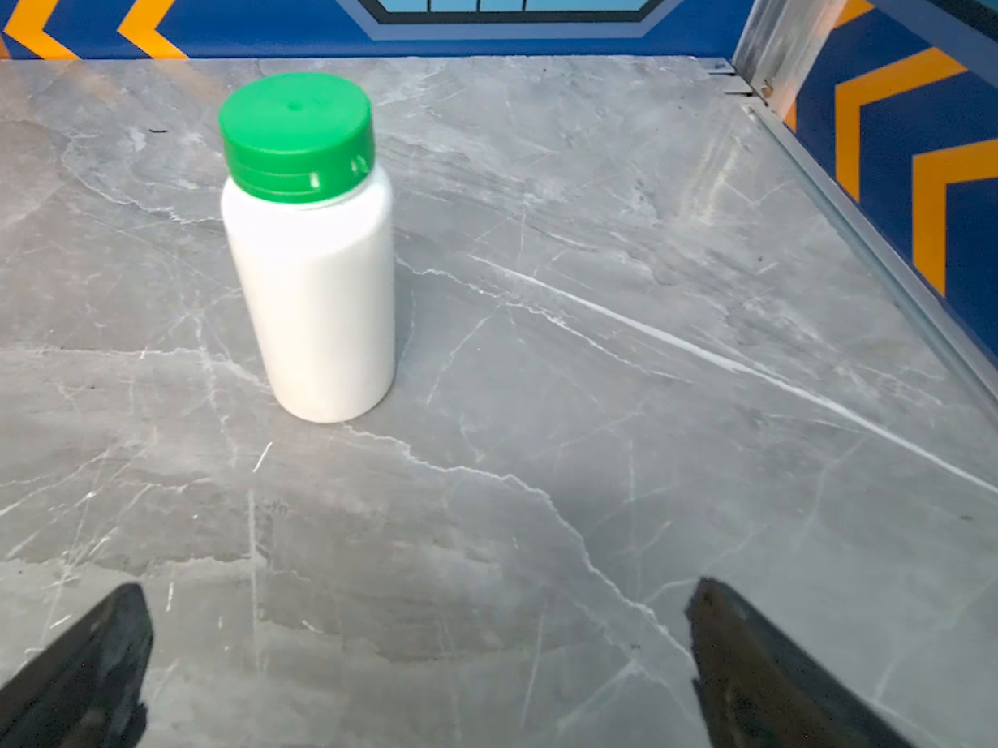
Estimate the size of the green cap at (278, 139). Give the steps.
Real span ≈ 3.7 cm
Opposite edges: (223, 143), (371, 133)
Apparent span = √((371 − 223)² + (143 − 133)²) = 148 px
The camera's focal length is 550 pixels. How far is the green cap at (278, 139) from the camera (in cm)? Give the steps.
Depth = focal length × real span ÷ apparent span = 550 × 3.7 ÷ 148 = 13.8 cm
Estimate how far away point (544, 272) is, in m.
0.258
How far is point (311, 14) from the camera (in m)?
0.412
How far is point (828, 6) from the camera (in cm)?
38.5
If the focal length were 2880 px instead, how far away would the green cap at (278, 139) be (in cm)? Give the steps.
Depth = focal length × real span ÷ apparent span = 2880 × 3.7 ÷ 148 = 72.0 cm
